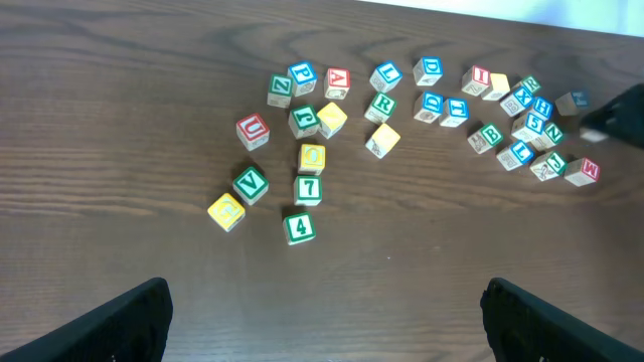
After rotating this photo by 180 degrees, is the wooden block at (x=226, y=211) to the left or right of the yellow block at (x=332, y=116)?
Right.
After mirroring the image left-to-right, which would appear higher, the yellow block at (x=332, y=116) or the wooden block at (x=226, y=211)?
The yellow block.
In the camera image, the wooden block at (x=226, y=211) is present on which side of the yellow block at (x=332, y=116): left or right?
Left.
